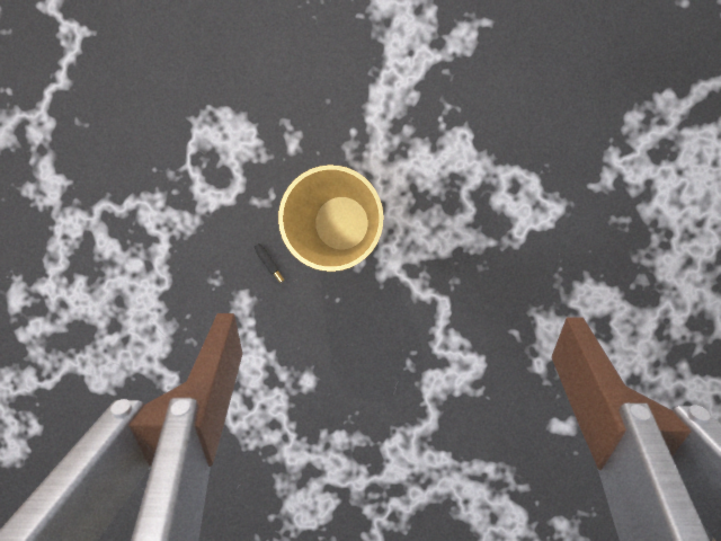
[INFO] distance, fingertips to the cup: 27 cm.
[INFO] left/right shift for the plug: 9 cm to the left.
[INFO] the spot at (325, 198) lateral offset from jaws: 4 cm to the left.
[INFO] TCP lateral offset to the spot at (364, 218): 1 cm to the left.
